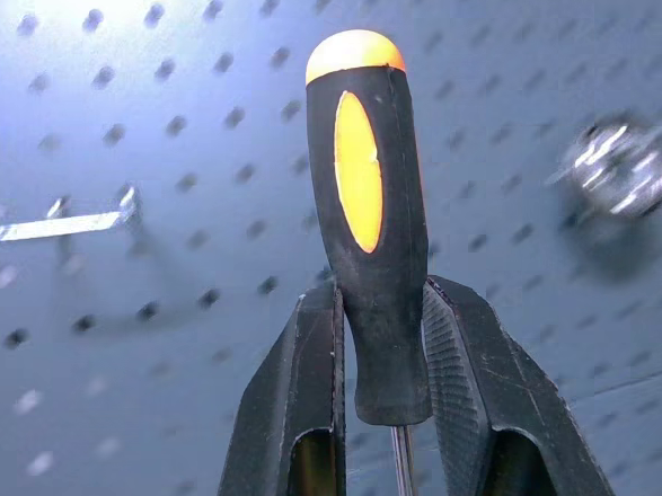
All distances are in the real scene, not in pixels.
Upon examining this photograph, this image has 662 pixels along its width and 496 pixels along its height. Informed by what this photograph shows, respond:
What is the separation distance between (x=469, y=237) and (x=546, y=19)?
0.120 meters

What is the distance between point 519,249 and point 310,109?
0.158m

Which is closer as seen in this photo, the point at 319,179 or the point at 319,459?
the point at 319,459

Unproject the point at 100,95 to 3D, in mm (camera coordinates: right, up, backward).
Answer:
(-102, 68, -200)

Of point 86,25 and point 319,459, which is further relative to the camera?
point 86,25

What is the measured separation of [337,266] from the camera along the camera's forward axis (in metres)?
0.098

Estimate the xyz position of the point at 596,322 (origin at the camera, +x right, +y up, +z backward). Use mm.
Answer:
(138, -39, -226)

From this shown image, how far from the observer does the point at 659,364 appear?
23.3cm

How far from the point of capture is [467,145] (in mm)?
215

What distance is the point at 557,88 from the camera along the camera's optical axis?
222 millimetres

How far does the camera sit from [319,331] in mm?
76

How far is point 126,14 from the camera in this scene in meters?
0.202

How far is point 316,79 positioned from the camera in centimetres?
9.8

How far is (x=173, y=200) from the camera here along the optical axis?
20.1cm

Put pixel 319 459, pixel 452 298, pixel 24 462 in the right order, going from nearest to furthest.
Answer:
pixel 319 459 < pixel 452 298 < pixel 24 462

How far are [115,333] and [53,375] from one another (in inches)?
1.24

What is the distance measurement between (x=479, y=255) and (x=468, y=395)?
16.0 cm

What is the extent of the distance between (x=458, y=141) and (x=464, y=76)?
33mm

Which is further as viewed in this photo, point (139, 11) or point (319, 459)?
point (139, 11)

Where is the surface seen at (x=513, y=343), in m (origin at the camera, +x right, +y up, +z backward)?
(0.030, -0.016, -0.072)

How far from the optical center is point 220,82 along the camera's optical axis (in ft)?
0.679

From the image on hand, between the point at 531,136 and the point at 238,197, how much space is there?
14.7cm

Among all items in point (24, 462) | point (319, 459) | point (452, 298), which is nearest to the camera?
point (319, 459)
